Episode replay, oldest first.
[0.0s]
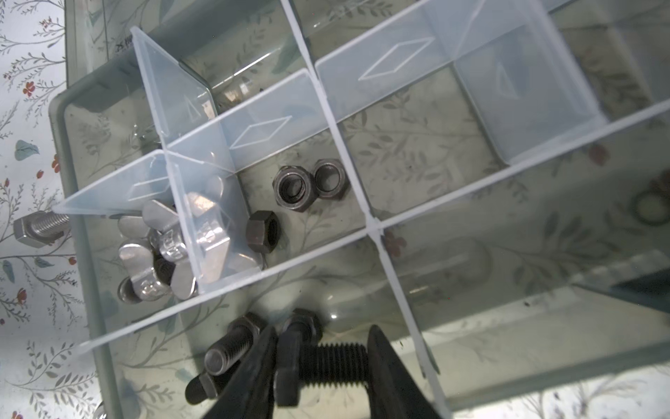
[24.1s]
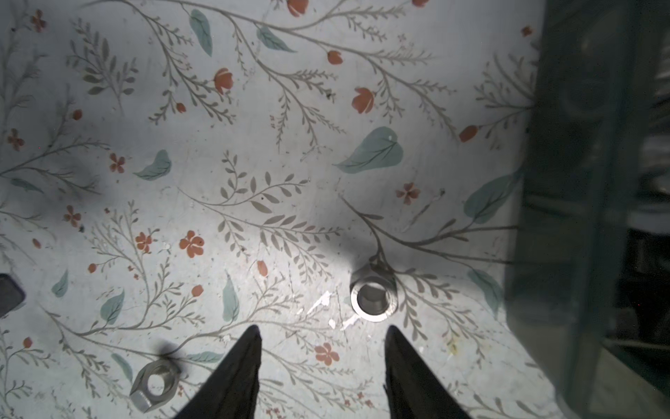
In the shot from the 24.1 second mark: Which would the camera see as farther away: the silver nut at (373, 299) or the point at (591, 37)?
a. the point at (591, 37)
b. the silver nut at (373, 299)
b
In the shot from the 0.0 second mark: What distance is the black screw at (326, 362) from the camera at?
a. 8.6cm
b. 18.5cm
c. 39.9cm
a
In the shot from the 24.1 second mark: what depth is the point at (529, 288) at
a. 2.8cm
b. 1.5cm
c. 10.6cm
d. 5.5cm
c
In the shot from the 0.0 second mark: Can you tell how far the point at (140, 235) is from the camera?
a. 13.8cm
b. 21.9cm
a
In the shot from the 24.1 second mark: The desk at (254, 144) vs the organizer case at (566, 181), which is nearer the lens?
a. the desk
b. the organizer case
b
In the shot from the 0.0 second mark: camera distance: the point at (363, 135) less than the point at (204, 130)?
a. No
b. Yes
a
